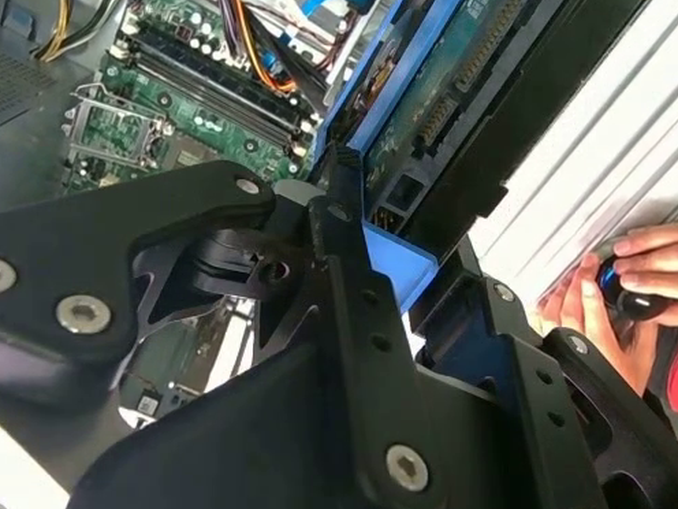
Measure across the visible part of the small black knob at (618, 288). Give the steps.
Physical size ≈ 6.1 cm
Opposite edges: (598, 271), (654, 317)
Size in the image = √((654 - 598)² + (317 - 271)²) = 72 px
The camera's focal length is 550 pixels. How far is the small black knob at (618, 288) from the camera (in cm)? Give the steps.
Distance = focal length × physical size / size in the image = 550 × 6.1 / 72 = 46.6 cm
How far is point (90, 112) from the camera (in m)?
0.43
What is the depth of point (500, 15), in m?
0.11
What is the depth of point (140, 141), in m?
0.44
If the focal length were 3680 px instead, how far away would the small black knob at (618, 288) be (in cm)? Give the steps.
Distance = focal length × physical size / size in the image = 3680 × 6.1 / 72 = 311.8 cm
